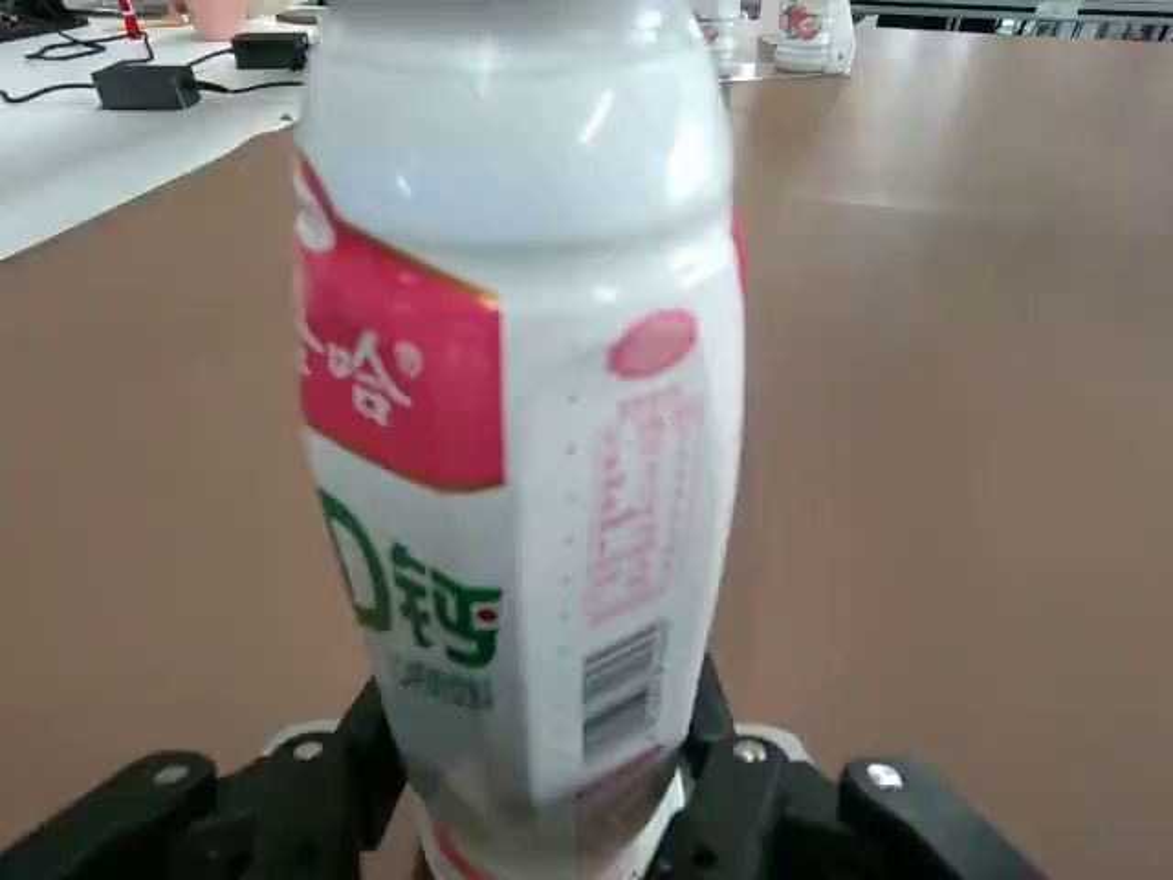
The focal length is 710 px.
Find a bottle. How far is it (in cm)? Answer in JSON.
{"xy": [519, 279], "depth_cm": 6.3}
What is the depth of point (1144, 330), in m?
0.366
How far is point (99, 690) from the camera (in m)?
0.203
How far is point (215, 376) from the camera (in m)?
0.327
